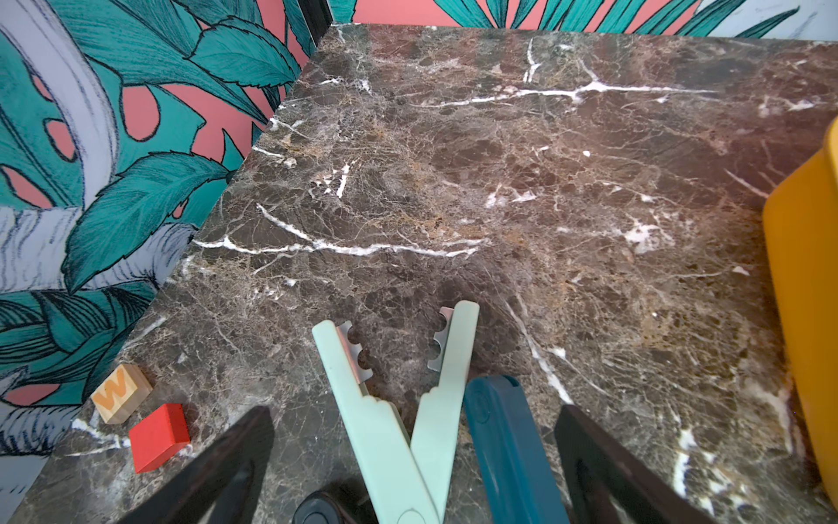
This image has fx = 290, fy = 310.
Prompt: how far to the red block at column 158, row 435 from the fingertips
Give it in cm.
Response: Around 22.4 centimetres, I'd say.

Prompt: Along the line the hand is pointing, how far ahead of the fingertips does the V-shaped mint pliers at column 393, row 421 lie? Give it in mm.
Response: 55 millimetres from the fingertips.

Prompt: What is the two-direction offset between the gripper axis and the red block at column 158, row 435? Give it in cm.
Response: Aligning the claw with the red block at column 158, row 435 in the end effector's frame takes 18.0 centimetres left and 11.4 centimetres down.

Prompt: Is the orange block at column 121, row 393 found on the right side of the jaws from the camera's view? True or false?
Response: false

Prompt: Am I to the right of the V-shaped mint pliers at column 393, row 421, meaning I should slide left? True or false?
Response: true

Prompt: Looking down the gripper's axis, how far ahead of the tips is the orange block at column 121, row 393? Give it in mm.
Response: Approx. 94 millimetres.

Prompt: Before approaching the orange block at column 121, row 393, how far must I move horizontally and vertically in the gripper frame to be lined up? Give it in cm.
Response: It's 22.4 centimetres left and 10.5 centimetres down in the gripper's frame.

